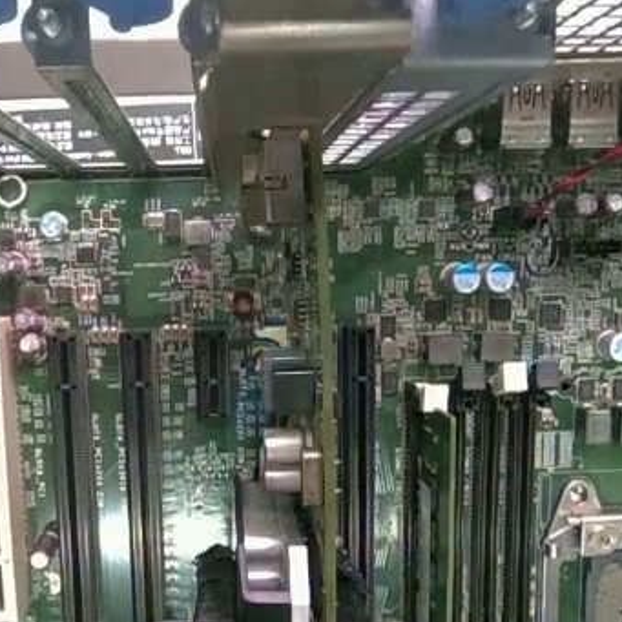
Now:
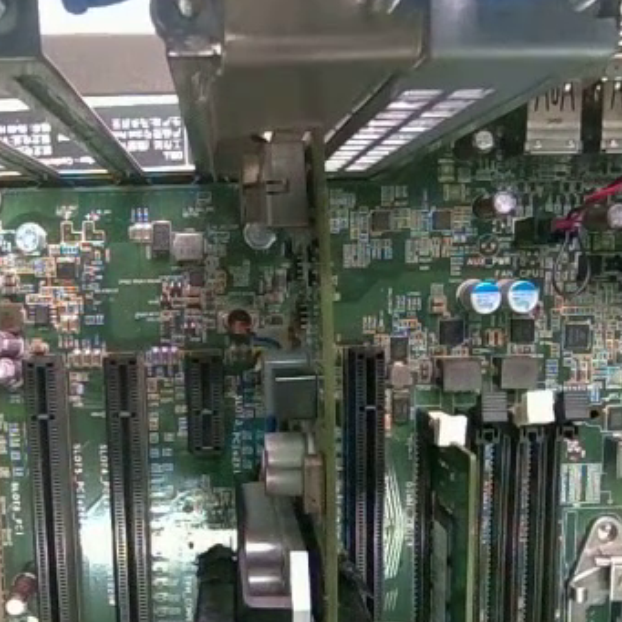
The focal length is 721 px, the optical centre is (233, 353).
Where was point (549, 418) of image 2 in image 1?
[524, 387]
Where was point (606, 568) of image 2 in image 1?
[577, 526]
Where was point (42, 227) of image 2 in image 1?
[64, 215]
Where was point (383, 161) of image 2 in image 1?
[372, 154]
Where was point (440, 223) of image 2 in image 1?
[425, 211]
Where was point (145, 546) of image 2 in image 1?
[157, 506]
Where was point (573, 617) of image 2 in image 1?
[548, 572]
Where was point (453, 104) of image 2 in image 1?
[427, 104]
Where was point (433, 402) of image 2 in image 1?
[419, 374]
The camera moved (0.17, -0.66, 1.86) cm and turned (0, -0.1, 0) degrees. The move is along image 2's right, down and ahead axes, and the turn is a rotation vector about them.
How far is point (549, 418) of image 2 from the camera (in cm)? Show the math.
Same point in image 1: (524, 387)
Lens distortion: small
Corrected for the turn = (524, 387) rotated by (0, 0.1, 0) degrees = (525, 387)
Shift in y = 387 - 418 = -31 px
Pixels from centre = 387 - 353 = 34 px
Depth = (focal length × move down - pixels from centre × move ahead) / shift = (721 × (-0.66) - 34 × 1.86) / (-31) = (-475.86 - 63.24) / (-31) = -539.1 / (-31) = 17.4 cm
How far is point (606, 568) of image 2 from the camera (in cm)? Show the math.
Same point in image 1: (577, 526)
Lens distortion: small
Corrected for the turn = (577, 526) rotated by (0, 0.1, 0) degrees = (579, 526)
Shift in y = 526 - 568 = -42 px
Pixels from centre = 526 - 353 = 173 px
Depth = (focal length × move down - pixels from centre × move ahead) / shift = (721 × (-0.66) - 173 × 1.86) / (-42) = (-475.86 - 321.78) / (-42) = -797.64 / (-42) = 19.0 cm
